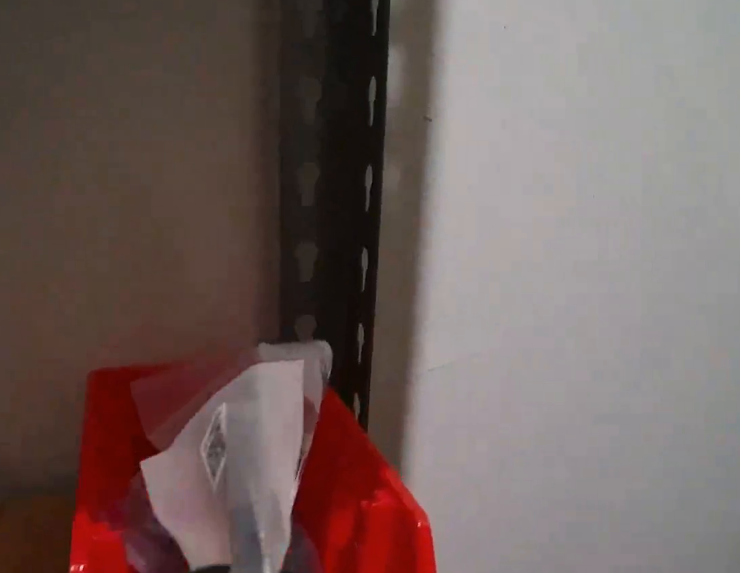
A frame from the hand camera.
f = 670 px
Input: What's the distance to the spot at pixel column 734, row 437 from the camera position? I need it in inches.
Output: 21.0 in
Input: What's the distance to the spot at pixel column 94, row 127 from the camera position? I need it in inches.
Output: 11.7 in
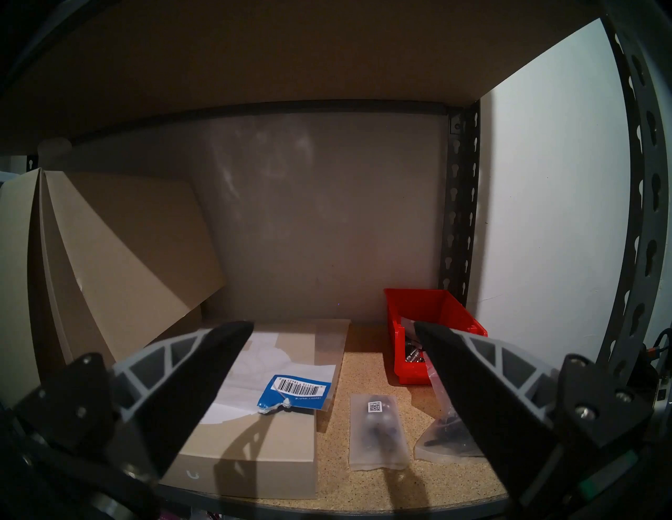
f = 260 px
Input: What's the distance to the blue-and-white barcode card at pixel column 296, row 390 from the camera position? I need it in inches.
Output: 8.4 in
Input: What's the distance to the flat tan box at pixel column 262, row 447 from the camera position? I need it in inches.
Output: 6.4 in
